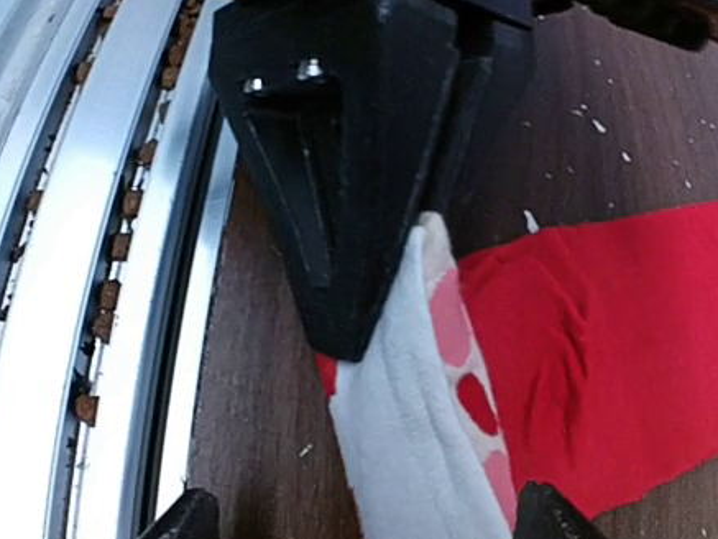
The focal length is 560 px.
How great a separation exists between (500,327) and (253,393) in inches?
2.58

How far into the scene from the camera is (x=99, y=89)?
0.155 metres

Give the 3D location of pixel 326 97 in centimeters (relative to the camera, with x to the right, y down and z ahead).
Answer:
(-0.7, -3.7, 11.8)

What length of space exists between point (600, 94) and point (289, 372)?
0.160 metres

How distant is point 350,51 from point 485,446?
3.30 inches

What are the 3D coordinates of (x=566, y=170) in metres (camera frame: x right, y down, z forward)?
(0.072, -0.034, 0.182)

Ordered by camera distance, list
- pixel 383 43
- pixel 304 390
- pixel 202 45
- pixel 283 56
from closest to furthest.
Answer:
1. pixel 383 43
2. pixel 283 56
3. pixel 304 390
4. pixel 202 45

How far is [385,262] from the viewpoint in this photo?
11.3cm

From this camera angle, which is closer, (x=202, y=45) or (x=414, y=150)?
(x=414, y=150)

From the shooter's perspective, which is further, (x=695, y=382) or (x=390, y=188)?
(x=695, y=382)

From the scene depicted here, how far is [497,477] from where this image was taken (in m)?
0.110

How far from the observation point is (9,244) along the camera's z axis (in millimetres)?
135

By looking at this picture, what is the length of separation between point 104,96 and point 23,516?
0.123 meters

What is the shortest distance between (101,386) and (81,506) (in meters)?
0.031

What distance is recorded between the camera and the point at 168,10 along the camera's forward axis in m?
0.172

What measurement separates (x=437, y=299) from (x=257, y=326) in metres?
0.052

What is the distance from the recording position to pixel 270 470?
130 millimetres

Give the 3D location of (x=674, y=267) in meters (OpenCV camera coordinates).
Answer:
(0.105, 0.001, 0.166)

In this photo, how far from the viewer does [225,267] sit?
0.480 ft

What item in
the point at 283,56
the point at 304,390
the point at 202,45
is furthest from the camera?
the point at 202,45

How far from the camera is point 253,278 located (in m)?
0.147

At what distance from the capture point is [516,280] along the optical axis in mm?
150

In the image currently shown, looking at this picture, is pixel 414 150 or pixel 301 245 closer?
pixel 414 150
